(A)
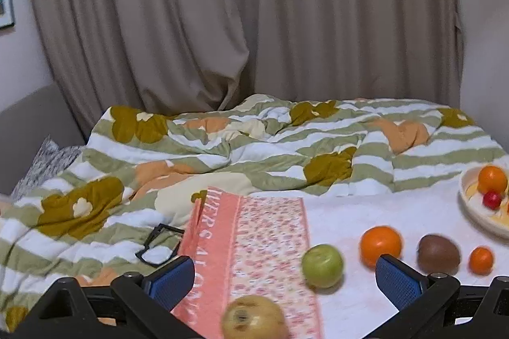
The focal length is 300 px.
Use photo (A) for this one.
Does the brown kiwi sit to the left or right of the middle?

Right

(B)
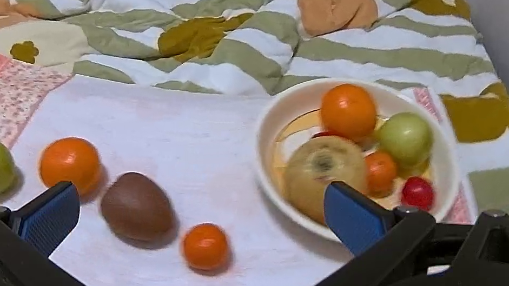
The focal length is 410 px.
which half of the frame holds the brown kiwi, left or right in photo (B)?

Left

